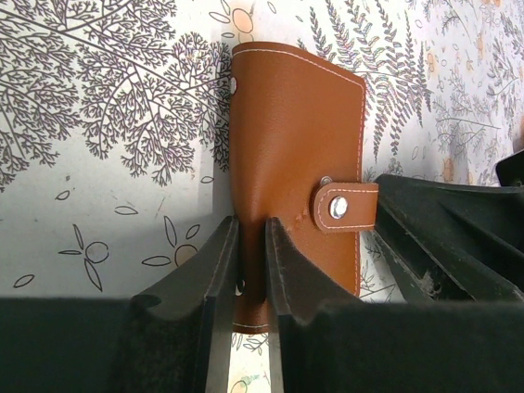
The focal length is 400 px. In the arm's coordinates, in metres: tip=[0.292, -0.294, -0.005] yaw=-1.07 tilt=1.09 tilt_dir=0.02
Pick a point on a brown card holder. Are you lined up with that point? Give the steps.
Brown card holder: pixel (297, 100)
Where the gripper would land if it went straight down: (236, 222)
Error right in the picture: about 0.016 m
Error up in the picture: about 0.047 m
Picture right, in the arm's axes = (cos(yaw), sin(yaw)) = (cos(-1.07), sin(-1.07)) = (0.480, -0.877)
Picture up, in the arm's axes = (-sin(yaw), cos(yaw)) = (0.877, 0.480)
Move = error right * picture right + error up * picture up = 0.016 * (0.480, -0.877) + 0.047 * (0.877, 0.480) = (0.049, 0.009) m
Target = tip + move = (0.292, -0.294) + (0.049, 0.009) = (0.341, -0.285) m
Distance to move = sqrt(0.049^2 + 0.009^2) = 0.050 m
Lined up (within 0.02 m)? 0.050 >= 0.02, so no
